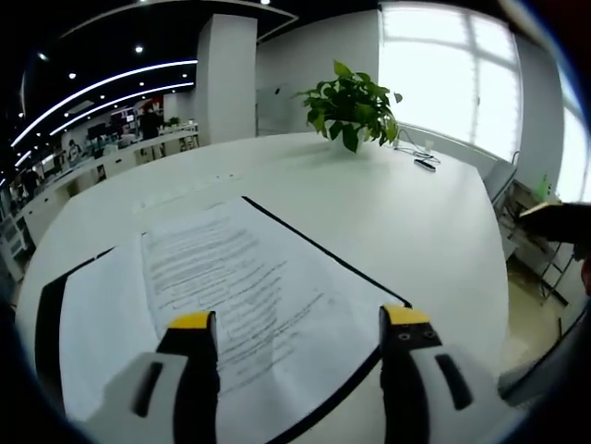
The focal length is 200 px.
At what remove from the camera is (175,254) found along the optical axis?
0.639 feet

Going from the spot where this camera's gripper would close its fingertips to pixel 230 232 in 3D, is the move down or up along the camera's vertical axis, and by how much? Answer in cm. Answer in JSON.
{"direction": "up", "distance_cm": 4.5}

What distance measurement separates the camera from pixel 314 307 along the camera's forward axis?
0.483ft

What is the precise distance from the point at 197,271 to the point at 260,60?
4.32 metres

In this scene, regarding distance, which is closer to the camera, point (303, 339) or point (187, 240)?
point (303, 339)

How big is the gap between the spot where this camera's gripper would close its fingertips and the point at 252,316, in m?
0.05

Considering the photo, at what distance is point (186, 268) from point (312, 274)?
133 millimetres

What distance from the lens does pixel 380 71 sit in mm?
1666

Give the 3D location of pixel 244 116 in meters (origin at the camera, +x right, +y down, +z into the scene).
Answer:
(-0.777, -1.539, 2.457)

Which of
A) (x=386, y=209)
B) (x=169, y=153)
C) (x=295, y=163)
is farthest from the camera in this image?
(x=169, y=153)

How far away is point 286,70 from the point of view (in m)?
2.58

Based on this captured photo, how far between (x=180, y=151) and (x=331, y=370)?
16.480 feet

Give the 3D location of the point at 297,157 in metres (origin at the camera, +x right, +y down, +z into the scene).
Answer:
(0.001, -0.209, 0.610)

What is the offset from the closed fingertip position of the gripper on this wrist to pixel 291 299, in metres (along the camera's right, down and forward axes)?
(-0.009, 0.006, 0.039)

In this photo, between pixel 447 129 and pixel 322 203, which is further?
pixel 447 129

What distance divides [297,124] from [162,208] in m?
2.85

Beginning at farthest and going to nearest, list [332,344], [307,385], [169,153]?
1. [169,153]
2. [332,344]
3. [307,385]

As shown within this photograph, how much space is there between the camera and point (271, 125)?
3101 mm

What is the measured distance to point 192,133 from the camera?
186.6cm

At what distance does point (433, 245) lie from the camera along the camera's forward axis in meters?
0.24

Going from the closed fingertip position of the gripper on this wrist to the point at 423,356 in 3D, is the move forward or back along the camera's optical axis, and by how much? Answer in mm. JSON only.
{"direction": "back", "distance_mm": 67}

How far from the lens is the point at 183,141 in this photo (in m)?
3.77

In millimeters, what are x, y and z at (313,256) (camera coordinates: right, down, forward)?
(17, 36, 200)

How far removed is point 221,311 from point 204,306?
0.055 ft

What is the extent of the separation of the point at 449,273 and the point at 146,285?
0.36m

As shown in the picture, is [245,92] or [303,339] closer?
[303,339]

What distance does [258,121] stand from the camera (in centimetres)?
326.9
